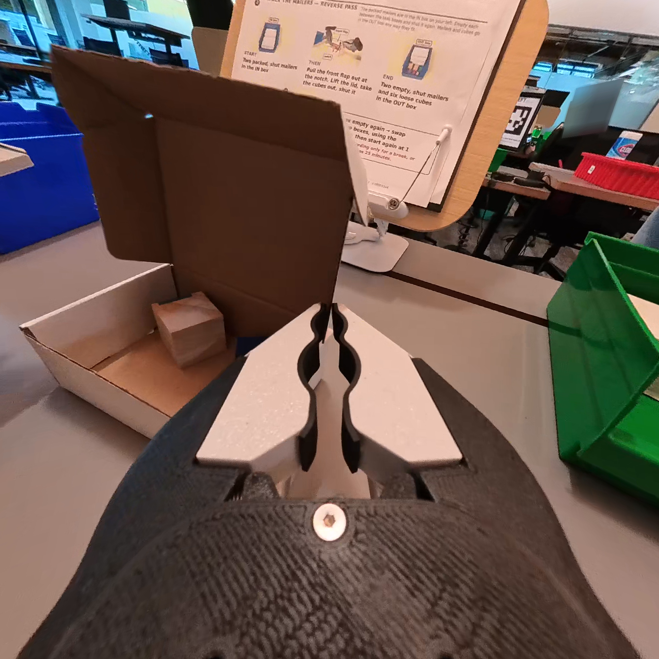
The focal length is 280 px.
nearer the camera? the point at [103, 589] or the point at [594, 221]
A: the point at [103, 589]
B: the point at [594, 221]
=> A
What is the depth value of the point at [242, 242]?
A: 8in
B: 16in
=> A
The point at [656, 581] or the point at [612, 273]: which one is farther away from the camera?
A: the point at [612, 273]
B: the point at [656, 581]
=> A
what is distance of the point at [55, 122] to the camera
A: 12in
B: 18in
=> B
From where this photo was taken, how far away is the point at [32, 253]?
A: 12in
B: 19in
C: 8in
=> A
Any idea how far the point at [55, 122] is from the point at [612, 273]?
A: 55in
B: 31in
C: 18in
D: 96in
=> B
